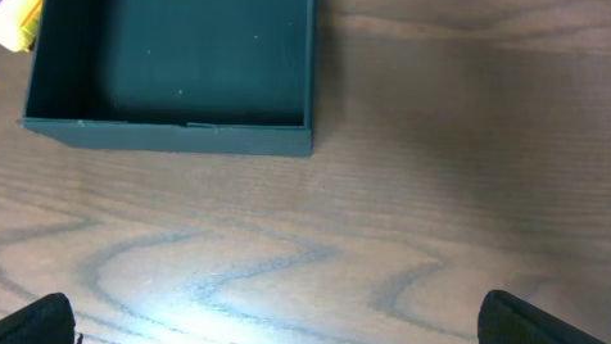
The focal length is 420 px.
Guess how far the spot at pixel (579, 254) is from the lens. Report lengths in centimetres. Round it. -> Roughly 33 centimetres from the viewpoint.
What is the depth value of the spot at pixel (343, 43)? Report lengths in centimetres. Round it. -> 36 centimetres or so.
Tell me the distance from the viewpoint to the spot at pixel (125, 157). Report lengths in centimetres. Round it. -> I'd estimate 34 centimetres.
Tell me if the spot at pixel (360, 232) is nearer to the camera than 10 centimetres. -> no
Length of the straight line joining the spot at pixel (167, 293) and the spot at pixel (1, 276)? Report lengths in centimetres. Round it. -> approx 14 centimetres
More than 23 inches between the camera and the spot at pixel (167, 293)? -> no
